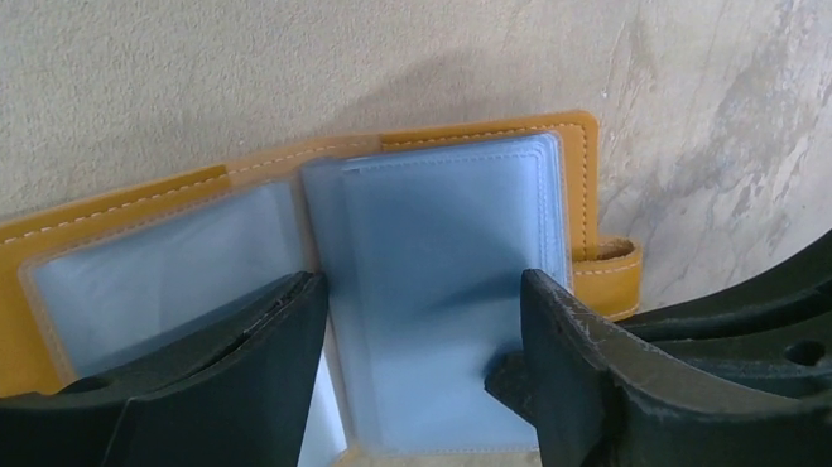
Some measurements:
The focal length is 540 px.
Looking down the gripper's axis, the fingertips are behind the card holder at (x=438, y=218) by 1.0 centimetres.
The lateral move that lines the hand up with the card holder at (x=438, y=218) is 0.5 centimetres to the right.
